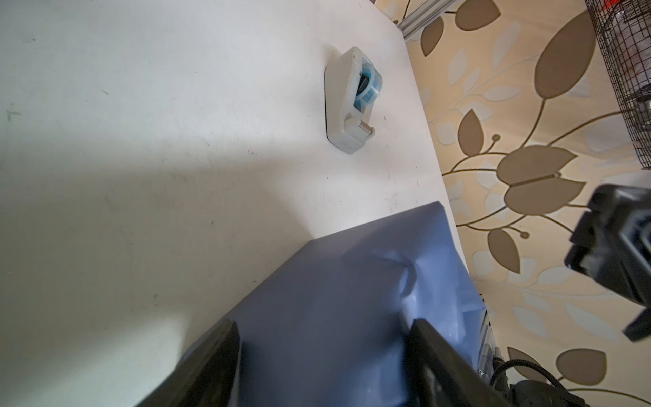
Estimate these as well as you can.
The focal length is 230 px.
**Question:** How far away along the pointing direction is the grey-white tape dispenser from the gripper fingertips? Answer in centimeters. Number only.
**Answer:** 23.8

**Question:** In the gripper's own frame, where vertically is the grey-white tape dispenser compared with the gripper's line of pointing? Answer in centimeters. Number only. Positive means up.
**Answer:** 6.5

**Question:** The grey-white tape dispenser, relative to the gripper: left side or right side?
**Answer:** right

